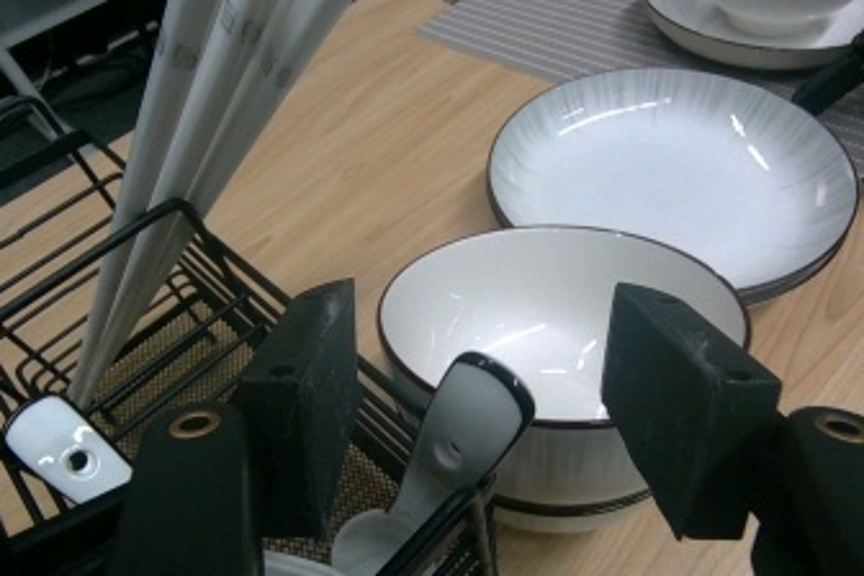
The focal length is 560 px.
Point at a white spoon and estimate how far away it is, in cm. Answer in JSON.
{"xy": [479, 415], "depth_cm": 10.0}
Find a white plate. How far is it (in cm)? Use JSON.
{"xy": [669, 155], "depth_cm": 33.3}
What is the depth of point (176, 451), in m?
0.065
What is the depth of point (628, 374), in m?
0.095
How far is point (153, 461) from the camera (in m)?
0.063
